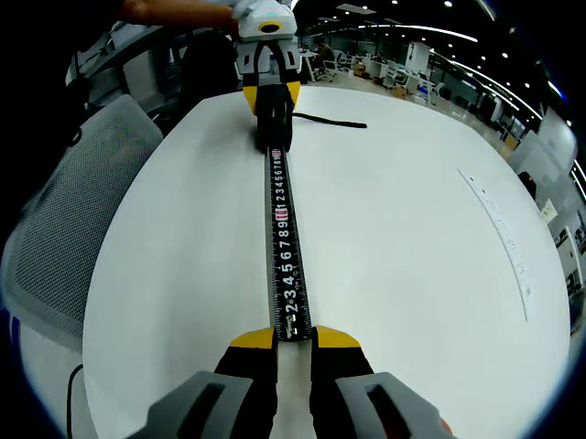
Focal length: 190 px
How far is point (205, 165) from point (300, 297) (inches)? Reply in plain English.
Straight line: 8.4 inches.

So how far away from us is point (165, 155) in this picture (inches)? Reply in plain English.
The camera is 10.2 inches from point (165, 155).

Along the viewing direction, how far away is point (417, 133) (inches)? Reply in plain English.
Depth: 12.5 inches.

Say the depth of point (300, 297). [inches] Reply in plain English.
5.0 inches.

